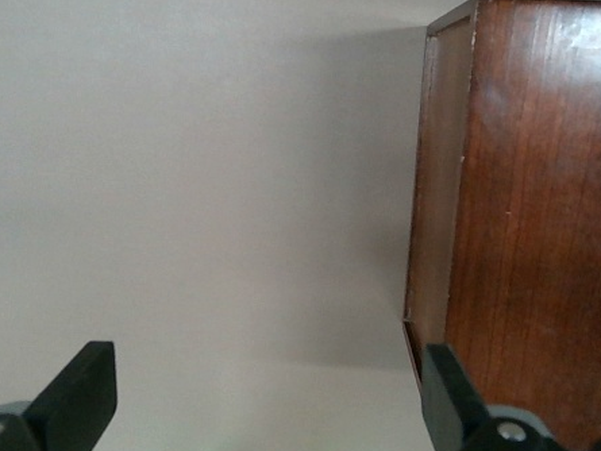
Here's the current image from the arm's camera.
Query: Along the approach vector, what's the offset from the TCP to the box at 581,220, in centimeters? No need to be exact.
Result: about 21 centimeters
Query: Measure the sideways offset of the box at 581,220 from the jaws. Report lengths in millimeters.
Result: right: 212 millimeters
